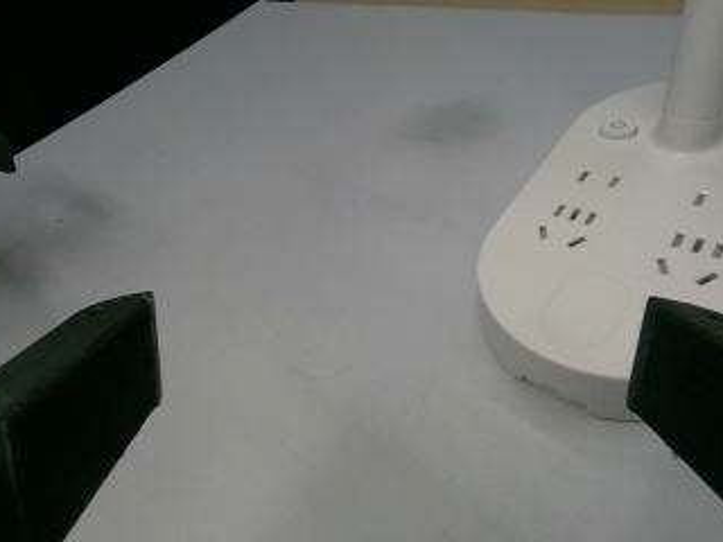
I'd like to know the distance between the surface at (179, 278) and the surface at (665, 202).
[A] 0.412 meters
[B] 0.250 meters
B
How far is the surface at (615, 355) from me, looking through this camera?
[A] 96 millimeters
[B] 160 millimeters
B
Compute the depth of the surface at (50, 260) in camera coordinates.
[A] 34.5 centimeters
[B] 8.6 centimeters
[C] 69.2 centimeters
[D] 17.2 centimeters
A
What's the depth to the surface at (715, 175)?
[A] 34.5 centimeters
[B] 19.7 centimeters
B
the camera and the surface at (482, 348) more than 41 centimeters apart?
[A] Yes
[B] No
B
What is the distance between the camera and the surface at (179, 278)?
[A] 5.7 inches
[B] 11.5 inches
B
